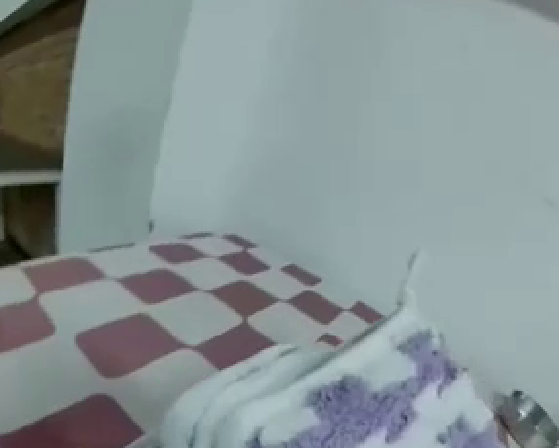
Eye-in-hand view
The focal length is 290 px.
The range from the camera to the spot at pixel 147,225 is 20.8in.
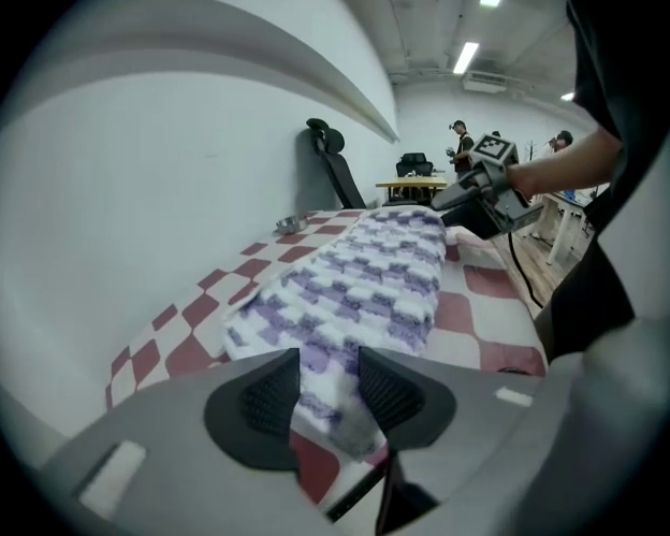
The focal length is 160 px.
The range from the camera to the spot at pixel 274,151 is 20.2in.
